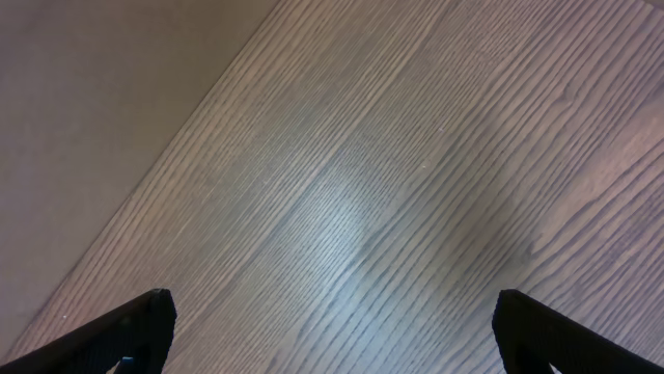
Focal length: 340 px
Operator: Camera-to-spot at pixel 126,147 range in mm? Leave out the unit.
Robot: 357
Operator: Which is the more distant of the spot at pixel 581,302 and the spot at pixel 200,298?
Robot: spot at pixel 200,298
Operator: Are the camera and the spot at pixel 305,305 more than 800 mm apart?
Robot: no
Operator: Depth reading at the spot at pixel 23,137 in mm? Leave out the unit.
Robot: 267
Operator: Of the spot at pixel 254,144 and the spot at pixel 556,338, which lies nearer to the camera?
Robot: spot at pixel 556,338
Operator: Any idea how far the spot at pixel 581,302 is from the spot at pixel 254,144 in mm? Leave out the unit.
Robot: 353
